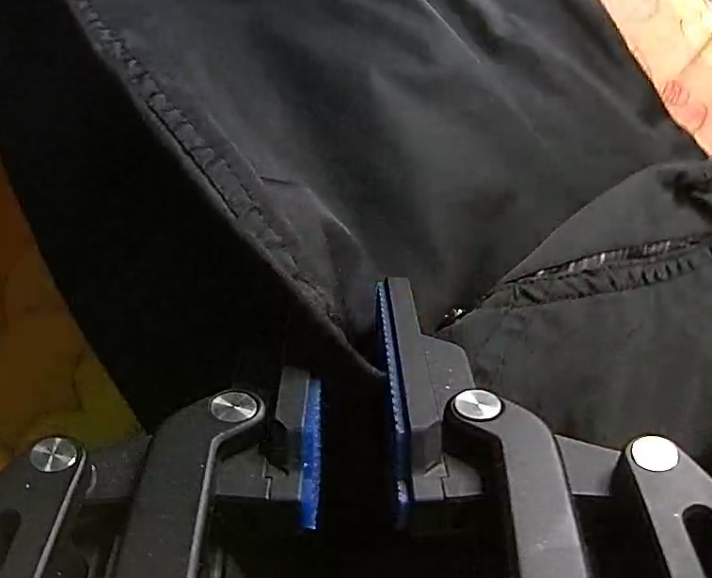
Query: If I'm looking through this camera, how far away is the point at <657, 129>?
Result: 20.3 cm.
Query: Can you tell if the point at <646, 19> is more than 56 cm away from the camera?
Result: No.
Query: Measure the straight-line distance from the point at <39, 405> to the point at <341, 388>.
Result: 9.2 cm.
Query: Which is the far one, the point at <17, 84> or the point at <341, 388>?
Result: The point at <17, 84>.
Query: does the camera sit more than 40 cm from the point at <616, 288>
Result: No.
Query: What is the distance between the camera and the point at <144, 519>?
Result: 6.1 cm.
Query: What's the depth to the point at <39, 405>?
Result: 14.0 cm.
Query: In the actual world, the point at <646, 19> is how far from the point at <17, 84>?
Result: 30.5 cm.
